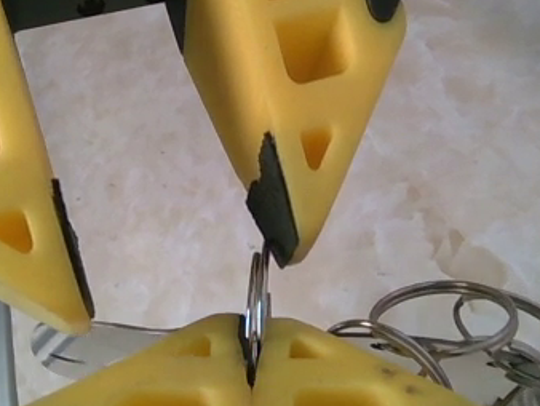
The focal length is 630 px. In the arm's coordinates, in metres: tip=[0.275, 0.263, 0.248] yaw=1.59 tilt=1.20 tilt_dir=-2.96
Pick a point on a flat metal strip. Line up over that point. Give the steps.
Flat metal strip: pixel (111, 338)
Spot straight below the gripper: below the picture
Gap right in the picture ≈ -0.191 m
Gap up in the picture ≈ 0.113 m
Picture right, in the arm's axes = (cos(yaw), sin(yaw)) = (cos(1.59), sin(1.59)) = (-0.019, 1.000)
Picture up, in the arm's axes = (-sin(yaw), cos(yaw)) = (-1.000, -0.019)
Move = gap right * picture right + gap up * picture up = -0.191 * (-0.019, 1.000) + 0.113 * (-1.000, -0.019) = (-0.109, -0.193) m
Goal = tip + move = (0.275, 0.263) + (-0.109, -0.193) = (0.166, 0.070) m
Length of the move = sqrt((-0.109)^2 + (-0.193)^2) = 0.222 m
Lined up before the move (within 0.02 m)? 0.222 >= 0.02, so no
